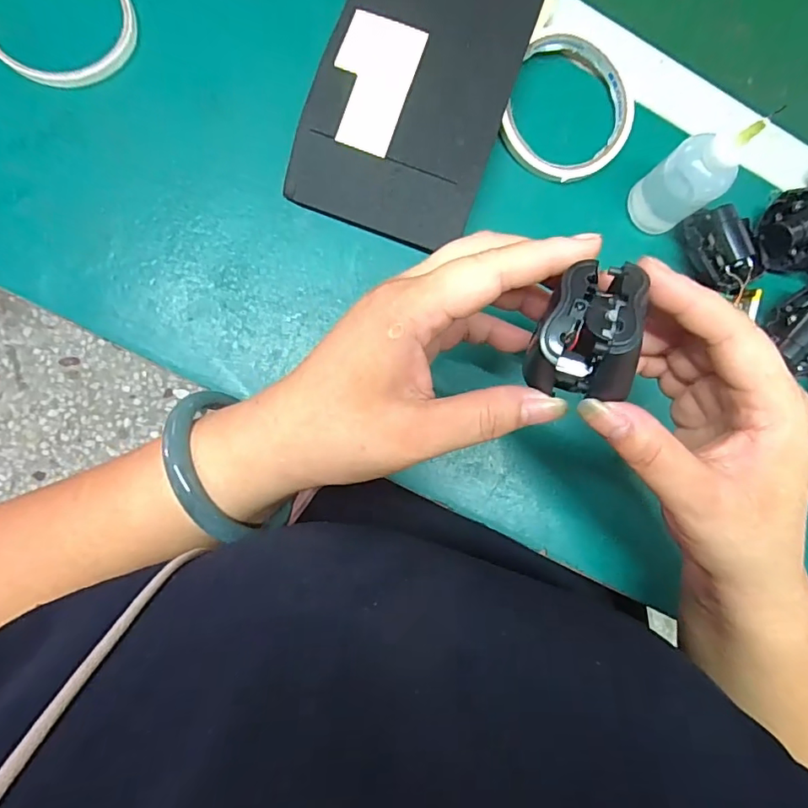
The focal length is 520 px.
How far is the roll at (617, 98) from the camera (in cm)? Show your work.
Endpoints: (566, 33), (566, 183)
True size: about 9.6 cm
Size in pixels = 183 - 33 = 150 px
Depth = focal length * true size / size in pixels = 520 * 9.6 / 150 = 33.3 cm
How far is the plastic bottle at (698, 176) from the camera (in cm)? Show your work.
Endpoints: (641, 231), (768, 118)
True size: about 10.0 cm
Size in pixels = sqrt((768 - 641)^2 + (231 - 118)^2) = 170 px
Depth = focal length * true size / size in pixels = 520 * 10.0 / 170 = 30.6 cm
